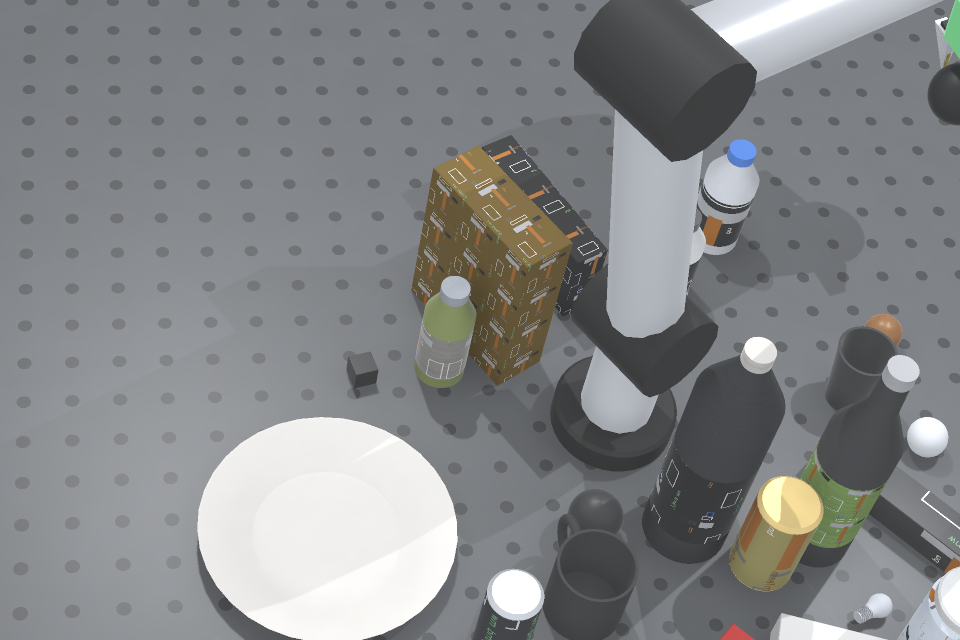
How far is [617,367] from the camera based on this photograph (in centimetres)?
188.2

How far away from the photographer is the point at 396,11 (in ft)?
7.733

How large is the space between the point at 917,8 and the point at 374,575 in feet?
2.439

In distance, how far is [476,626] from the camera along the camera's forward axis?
1795 millimetres

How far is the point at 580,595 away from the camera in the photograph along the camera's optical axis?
1.804 metres

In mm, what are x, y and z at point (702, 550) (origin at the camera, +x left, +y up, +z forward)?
(-224, -232, 1920)

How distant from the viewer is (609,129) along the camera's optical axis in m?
2.287

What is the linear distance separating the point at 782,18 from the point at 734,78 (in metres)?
0.103

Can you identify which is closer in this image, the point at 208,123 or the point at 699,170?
the point at 699,170

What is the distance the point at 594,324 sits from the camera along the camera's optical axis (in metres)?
1.873

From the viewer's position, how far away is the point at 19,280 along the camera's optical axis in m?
2.035

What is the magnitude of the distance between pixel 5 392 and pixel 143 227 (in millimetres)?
259

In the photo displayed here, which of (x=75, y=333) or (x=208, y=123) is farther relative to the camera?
(x=208, y=123)

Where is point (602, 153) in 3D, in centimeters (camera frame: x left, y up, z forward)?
(-14.5, 19.7, 226.2)

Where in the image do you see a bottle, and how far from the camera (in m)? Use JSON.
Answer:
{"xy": [857, 461], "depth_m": 1.808}

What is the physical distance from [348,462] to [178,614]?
238 millimetres

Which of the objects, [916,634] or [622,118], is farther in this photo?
[916,634]

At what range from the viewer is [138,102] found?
2209mm
